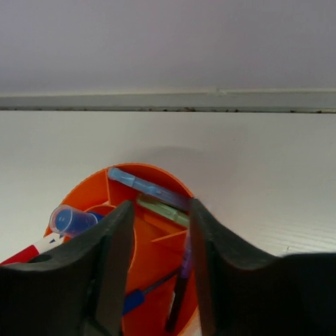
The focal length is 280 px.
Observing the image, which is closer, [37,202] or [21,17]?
[21,17]

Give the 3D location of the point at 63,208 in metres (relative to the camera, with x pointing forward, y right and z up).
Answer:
(0.167, -0.063, -0.025)

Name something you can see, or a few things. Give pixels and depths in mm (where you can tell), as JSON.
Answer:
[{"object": "metal rail", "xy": [169, 101], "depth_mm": 373}, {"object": "light blue pen", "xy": [145, 185], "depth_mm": 223}, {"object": "dark blue pen", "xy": [133, 301], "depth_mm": 184}, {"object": "blue-capped clear bottle", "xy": [71, 221]}, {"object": "pale green pen", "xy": [164, 209], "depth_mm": 228}]

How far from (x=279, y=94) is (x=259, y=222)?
0.152 metres

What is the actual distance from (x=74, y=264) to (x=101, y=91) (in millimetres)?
386

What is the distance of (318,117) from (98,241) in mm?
281

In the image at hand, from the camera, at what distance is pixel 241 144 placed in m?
0.309

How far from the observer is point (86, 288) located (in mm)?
67

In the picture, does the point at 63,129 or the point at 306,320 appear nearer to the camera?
the point at 306,320

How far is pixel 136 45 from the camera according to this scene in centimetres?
30.9

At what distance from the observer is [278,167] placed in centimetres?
28.3

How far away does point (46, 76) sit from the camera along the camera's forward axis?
0.418 meters

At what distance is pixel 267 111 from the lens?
12.68 inches

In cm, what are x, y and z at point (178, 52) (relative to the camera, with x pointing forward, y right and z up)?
(30.3, 1.1, 12.6)

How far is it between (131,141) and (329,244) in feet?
0.822

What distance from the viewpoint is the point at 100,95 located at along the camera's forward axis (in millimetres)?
427

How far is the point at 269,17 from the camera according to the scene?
237mm

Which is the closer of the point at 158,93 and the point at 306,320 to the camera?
the point at 306,320
